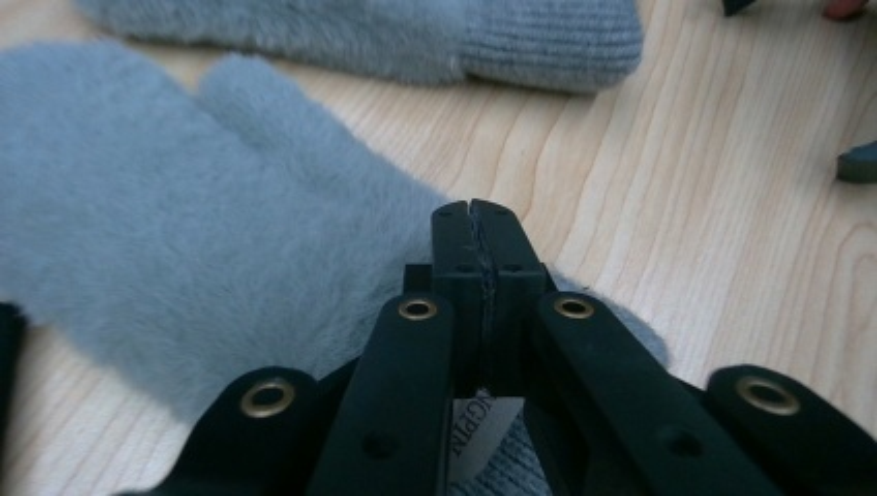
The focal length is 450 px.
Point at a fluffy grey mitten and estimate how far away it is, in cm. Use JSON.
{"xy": [214, 232], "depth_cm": 13.1}
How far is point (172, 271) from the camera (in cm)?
12.2
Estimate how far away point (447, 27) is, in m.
0.16
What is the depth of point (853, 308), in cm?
14.7
